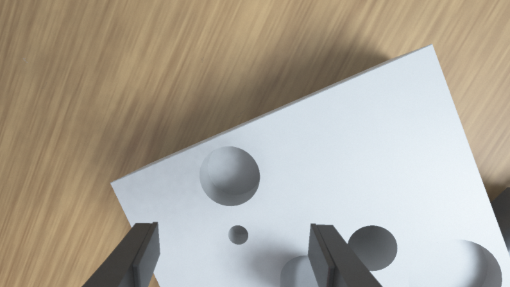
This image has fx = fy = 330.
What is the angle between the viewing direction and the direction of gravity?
about 9°

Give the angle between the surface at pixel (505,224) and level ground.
about 90°

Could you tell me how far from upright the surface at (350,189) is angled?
about 90°

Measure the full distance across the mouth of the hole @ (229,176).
about 0.04 m

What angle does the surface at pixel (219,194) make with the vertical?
about 0°

